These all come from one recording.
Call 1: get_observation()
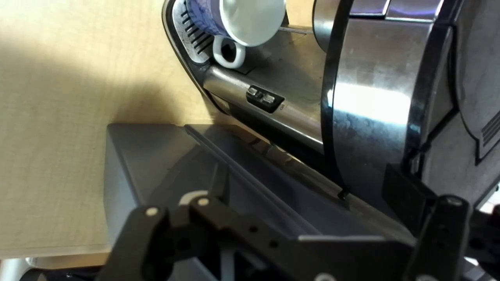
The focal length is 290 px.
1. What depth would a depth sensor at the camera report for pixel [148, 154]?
Its depth is about 11.4 inches.
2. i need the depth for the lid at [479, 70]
Its depth is about 5.8 inches.
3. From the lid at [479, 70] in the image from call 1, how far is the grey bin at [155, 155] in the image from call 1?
About 10.2 inches, straight-line.
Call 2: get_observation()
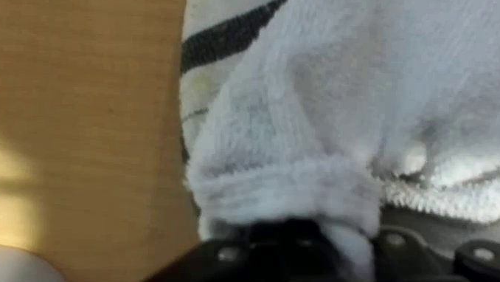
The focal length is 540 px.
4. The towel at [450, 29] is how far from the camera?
It's roughly 5.4 inches from the lens.
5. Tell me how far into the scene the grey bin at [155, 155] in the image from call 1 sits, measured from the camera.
It's 11.3 inches away.
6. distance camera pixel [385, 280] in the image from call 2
Roughly 4.6 inches from the viewpoint.
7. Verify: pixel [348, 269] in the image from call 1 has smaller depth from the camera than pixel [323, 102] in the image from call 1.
yes
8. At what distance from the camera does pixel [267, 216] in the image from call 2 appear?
It's 5.1 inches away.
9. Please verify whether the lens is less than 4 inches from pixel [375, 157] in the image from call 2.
no
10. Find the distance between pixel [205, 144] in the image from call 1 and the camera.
Roughly 13.1 inches.
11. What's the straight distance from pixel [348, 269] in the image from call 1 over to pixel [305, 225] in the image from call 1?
Best guess: 4.8 inches.
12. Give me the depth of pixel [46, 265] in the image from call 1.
Depth: 18.1 inches.
